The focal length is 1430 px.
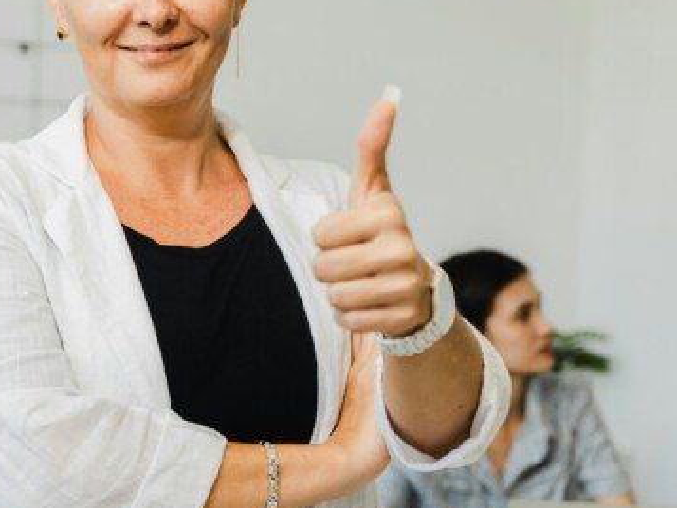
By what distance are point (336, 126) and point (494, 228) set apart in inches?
30.3

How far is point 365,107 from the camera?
4700 millimetres

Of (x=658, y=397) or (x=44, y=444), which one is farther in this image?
(x=658, y=397)

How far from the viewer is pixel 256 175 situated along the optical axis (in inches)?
56.0

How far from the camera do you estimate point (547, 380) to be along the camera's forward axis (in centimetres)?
330

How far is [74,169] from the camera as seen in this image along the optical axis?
1331 millimetres

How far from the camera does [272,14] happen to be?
14.9ft

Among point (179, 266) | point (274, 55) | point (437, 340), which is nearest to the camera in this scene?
point (437, 340)

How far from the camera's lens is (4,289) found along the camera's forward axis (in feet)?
3.99

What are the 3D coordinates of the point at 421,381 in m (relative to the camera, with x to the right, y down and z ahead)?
(0.07, 0.10, 1.16)

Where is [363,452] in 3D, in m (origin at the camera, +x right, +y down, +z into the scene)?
(0.02, 0.18, 1.28)

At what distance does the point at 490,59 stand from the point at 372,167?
4.07 metres

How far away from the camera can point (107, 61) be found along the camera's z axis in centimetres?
131

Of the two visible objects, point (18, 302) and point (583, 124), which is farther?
point (583, 124)

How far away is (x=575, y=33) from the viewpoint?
523cm

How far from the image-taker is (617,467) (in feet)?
10.7

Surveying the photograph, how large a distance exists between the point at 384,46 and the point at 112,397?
3.65 m

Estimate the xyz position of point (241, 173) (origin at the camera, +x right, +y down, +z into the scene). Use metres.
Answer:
(-0.10, -0.08, 1.45)

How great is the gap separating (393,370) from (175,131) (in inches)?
14.3

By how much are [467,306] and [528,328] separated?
0.15 metres

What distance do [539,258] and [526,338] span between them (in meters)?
2.00

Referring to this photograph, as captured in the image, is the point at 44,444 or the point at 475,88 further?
the point at 475,88

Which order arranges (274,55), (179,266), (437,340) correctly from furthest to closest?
(274,55) → (179,266) → (437,340)
